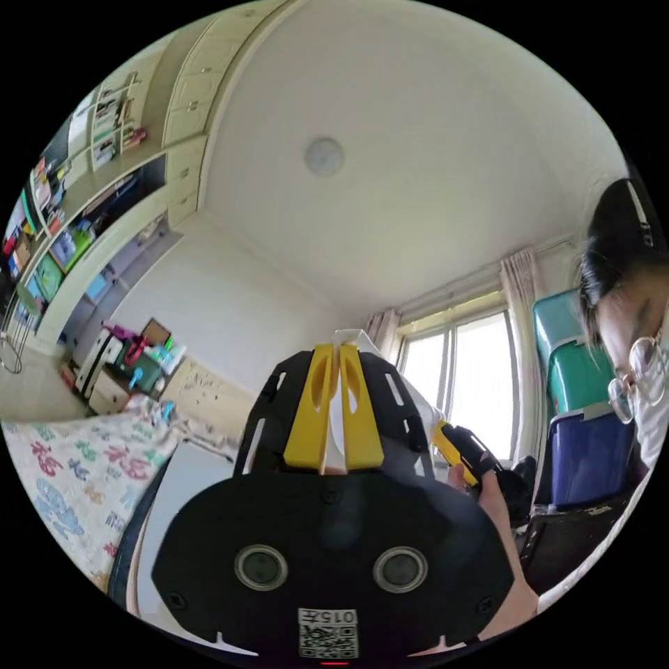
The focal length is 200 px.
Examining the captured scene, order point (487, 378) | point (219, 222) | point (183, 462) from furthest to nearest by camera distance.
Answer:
point (219, 222), point (487, 378), point (183, 462)

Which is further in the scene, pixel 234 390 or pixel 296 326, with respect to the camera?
pixel 296 326

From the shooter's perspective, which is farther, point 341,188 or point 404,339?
point 404,339

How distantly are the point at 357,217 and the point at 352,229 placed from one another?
183 mm

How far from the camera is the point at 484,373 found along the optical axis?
1783mm

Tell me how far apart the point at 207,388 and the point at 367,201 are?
9.888 ft

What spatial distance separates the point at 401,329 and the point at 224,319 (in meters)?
2.711

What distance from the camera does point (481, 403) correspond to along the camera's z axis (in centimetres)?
162.8

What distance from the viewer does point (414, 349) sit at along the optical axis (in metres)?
2.944

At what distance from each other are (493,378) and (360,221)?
2.382 metres

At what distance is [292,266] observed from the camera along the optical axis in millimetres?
3183

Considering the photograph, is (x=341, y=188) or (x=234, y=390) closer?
(x=341, y=188)

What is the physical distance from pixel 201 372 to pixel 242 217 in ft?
8.022

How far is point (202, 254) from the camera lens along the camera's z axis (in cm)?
251.7

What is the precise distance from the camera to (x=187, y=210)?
226.0 cm

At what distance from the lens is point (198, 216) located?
8.354ft

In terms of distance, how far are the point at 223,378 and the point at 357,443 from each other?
9.130ft

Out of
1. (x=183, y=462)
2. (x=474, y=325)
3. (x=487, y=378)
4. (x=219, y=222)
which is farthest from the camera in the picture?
(x=219, y=222)

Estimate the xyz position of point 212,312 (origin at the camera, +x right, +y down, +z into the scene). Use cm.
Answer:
(-182.4, -41.1, 247.4)

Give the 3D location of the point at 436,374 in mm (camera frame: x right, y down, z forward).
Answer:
(1259, 430, 2318)

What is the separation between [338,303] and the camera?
3.603 meters

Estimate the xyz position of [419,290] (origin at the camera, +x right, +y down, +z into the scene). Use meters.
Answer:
(1.226, -0.755, 2.757)

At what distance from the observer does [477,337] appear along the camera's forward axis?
6.896 ft
